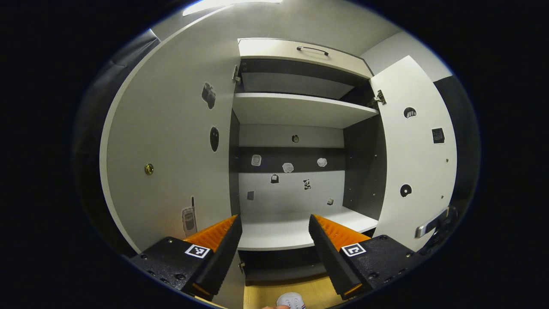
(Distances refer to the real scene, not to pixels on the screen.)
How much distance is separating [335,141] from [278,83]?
387 millimetres

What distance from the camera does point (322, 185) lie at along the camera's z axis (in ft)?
1.899

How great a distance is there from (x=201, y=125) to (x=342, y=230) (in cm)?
20.1

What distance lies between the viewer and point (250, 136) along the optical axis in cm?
56.3

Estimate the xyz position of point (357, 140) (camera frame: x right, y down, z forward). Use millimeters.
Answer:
(349, -74, 505)

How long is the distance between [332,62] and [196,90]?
48.2 centimetres

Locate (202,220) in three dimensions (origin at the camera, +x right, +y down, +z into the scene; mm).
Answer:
(-88, 89, 133)

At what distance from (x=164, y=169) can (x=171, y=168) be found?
0.033 feet

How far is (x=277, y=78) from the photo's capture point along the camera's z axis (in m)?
0.460

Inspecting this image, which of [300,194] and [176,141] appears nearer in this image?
[176,141]

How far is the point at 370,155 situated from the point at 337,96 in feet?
1.224

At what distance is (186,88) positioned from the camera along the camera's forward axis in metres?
0.098

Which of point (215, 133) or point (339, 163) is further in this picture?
point (339, 163)

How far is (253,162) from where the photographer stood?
560 mm

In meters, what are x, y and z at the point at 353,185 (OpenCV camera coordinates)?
(0.345, 0.145, 0.519)

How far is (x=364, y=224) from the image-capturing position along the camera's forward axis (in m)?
0.343

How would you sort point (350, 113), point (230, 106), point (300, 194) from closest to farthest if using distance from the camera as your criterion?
point (230, 106)
point (350, 113)
point (300, 194)

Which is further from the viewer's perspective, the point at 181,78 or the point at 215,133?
the point at 215,133

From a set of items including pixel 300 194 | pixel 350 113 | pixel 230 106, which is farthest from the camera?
pixel 300 194

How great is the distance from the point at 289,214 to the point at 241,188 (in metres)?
0.242

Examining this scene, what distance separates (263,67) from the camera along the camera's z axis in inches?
14.97

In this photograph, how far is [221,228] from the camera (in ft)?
0.371

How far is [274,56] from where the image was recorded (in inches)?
12.75
